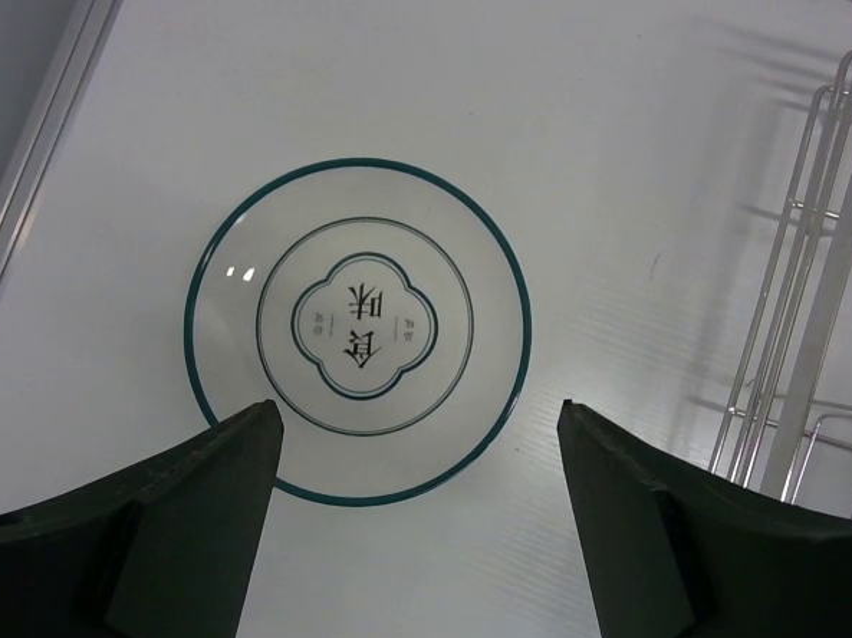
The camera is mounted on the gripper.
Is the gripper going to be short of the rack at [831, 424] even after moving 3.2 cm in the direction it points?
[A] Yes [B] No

A

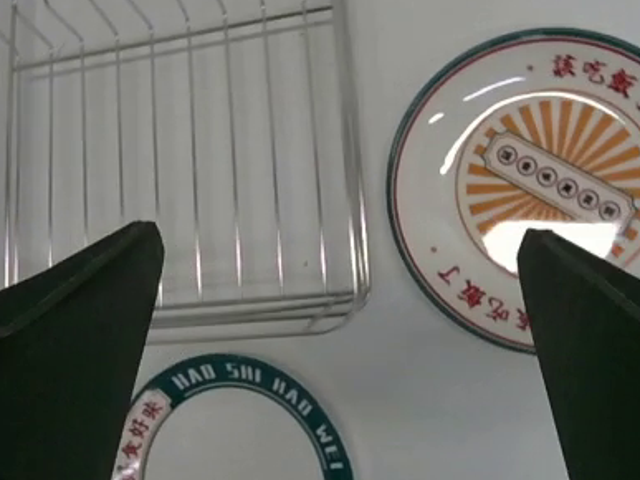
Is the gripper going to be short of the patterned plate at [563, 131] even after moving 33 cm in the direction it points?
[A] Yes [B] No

B

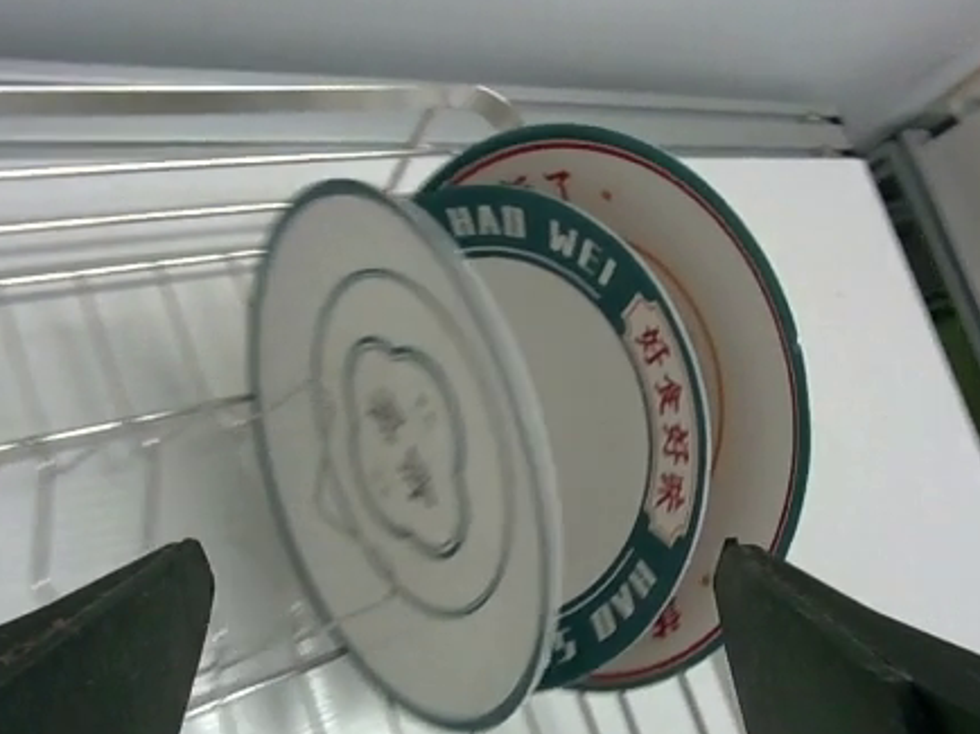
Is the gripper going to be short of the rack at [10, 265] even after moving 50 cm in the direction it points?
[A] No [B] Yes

A

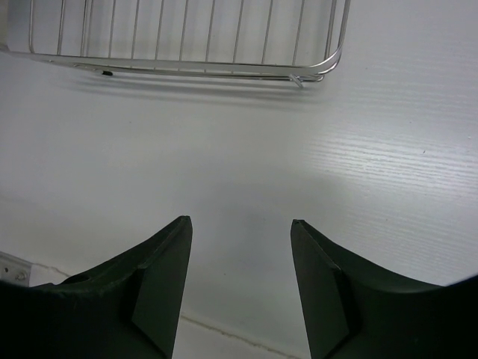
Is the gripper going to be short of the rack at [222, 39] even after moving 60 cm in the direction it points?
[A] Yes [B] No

B

